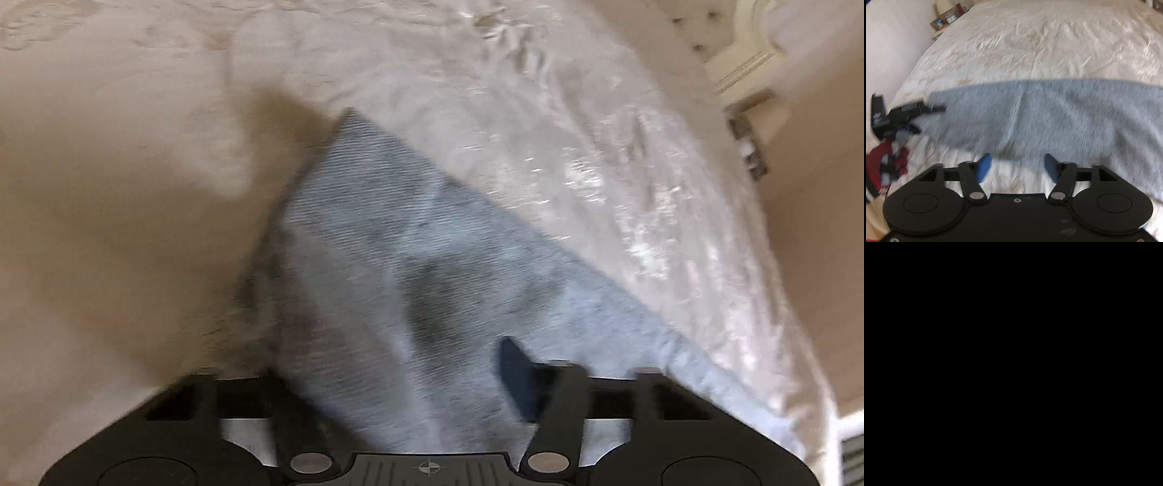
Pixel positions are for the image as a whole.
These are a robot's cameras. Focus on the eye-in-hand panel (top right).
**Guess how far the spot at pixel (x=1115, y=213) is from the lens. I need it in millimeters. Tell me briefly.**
Depth: 38 mm.

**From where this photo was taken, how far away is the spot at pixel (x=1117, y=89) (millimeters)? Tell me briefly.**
Maybe 209 mm.

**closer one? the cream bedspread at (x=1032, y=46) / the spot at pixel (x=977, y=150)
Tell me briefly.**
Going with the spot at pixel (x=977, y=150).

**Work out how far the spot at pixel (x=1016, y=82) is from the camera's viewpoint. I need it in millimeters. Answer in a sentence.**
The camera is 285 mm from the spot at pixel (x=1016, y=82).

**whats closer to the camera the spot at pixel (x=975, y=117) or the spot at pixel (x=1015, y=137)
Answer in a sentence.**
The spot at pixel (x=1015, y=137) is closer to the camera.

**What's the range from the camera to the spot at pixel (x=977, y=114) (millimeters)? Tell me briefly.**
Roughly 275 mm from the viewpoint.

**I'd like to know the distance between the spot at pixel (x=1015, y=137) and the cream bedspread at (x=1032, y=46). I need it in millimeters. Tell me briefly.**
Around 262 mm.

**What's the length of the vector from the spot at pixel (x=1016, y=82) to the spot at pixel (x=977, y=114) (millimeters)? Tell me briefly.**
Somewhere around 106 mm.

